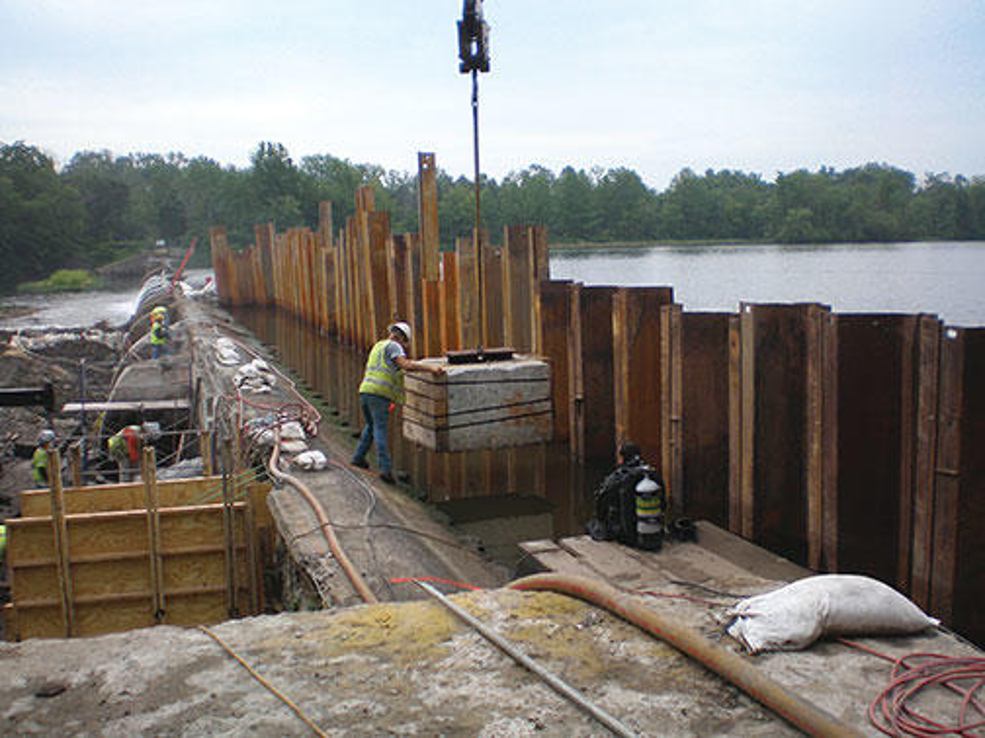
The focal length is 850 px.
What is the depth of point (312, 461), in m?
8.844
